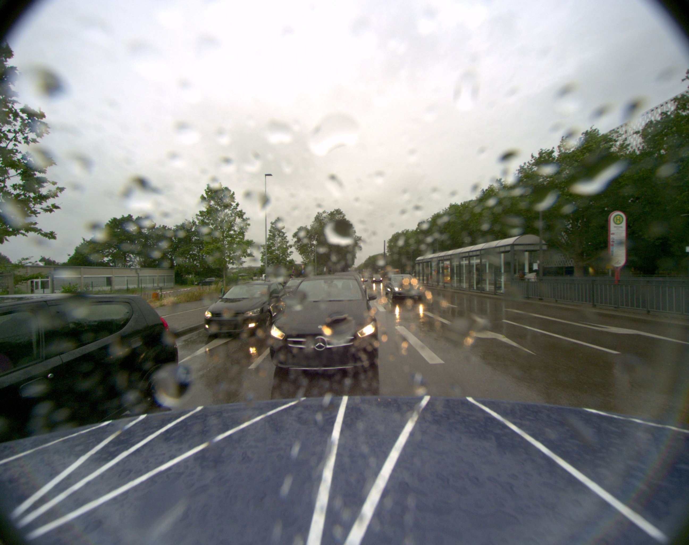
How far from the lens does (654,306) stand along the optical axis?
6.54 m

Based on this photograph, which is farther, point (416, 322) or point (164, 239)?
point (164, 239)

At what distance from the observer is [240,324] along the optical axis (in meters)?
6.10

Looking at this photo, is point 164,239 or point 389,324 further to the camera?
point 164,239

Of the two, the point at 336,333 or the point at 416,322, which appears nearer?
the point at 336,333

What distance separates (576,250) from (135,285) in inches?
2878

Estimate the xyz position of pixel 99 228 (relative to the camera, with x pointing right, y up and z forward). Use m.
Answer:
(-53.80, 10.04, 52.74)

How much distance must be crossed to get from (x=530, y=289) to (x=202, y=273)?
210 ft

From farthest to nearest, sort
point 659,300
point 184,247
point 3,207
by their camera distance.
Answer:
point 184,247
point 3,207
point 659,300

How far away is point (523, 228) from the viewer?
128 feet

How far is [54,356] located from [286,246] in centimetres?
3041

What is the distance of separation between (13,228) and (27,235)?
1.08m

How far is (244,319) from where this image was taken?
242 inches

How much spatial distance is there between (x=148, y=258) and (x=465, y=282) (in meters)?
67.5

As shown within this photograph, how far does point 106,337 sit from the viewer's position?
2638 mm

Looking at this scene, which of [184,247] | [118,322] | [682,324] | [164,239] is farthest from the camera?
[164,239]

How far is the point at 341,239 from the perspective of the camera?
186 feet

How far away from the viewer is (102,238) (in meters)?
54.2

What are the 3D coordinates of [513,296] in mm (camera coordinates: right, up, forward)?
(8263, -1031, 11934)

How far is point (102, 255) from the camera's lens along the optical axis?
176ft

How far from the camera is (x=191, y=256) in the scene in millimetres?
53542

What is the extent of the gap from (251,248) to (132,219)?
185 ft

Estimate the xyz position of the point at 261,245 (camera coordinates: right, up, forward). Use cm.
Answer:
(-1065, 376, 3050)
